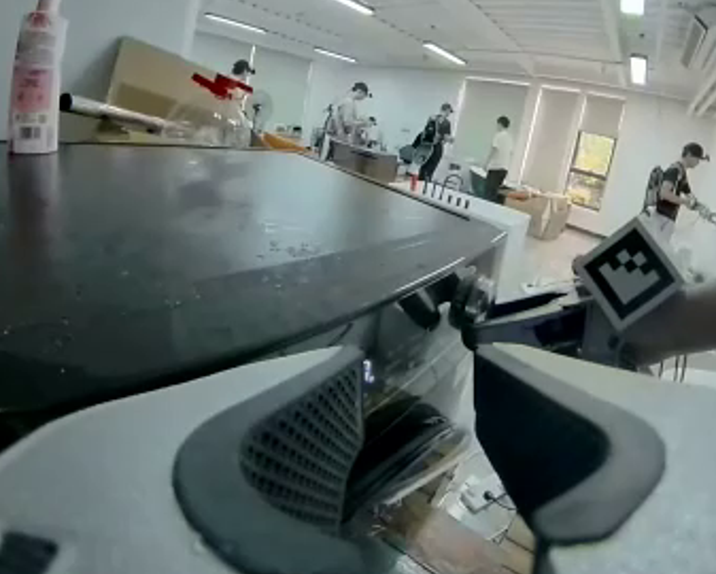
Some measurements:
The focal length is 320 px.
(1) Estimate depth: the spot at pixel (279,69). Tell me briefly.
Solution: Approximately 4.61m.
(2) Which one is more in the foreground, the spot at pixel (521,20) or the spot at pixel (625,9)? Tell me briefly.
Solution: The spot at pixel (625,9), I think.
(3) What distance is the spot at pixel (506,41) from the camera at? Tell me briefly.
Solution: Somewhere near 3.21m.
